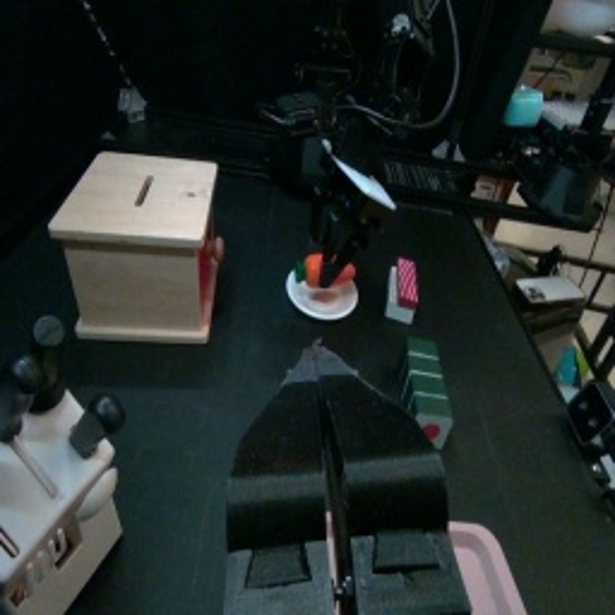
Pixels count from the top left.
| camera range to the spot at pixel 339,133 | 46.5 centimeters. |
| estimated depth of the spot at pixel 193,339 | 49.5 centimeters. |
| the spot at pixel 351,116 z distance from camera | 46.5 centimeters. |
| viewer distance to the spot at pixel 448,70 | 90.1 centimeters. |
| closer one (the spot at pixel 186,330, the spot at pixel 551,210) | The spot at pixel 186,330. |
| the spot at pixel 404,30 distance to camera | 44.6 centimeters. |
